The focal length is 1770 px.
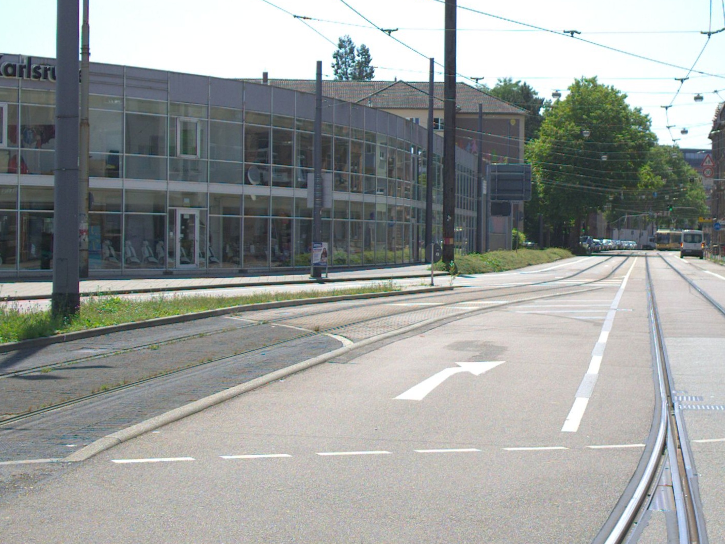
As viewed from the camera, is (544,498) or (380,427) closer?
(544,498)

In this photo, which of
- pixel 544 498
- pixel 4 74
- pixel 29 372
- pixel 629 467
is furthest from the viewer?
pixel 4 74

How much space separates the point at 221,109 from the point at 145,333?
129 ft

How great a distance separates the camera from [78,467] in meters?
11.2

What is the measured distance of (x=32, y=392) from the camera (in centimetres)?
1652

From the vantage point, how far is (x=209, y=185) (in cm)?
6374

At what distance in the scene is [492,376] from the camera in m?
19.6

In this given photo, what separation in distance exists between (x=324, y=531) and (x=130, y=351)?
537 inches

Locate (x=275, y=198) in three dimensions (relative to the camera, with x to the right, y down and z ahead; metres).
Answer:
(-3.32, -2.79, 67.38)

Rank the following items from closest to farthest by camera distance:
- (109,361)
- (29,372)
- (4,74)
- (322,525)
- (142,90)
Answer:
(322,525), (29,372), (109,361), (4,74), (142,90)

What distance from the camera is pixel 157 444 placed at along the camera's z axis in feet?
41.2

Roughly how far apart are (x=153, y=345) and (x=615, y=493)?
13621mm

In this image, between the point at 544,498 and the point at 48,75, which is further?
the point at 48,75

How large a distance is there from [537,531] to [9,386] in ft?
28.8

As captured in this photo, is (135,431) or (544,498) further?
(135,431)

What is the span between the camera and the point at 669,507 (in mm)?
10345

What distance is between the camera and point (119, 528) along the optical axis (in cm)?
912

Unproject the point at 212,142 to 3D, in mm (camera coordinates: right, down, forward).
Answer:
(-5677, -4857, 66810)

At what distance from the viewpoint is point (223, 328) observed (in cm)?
2839

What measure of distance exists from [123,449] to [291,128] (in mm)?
59588

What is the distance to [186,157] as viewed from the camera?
62.7 metres

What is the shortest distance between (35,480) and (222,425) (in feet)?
11.1

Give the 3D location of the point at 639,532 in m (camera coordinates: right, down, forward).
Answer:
(1.46, 1.37, 9.33)
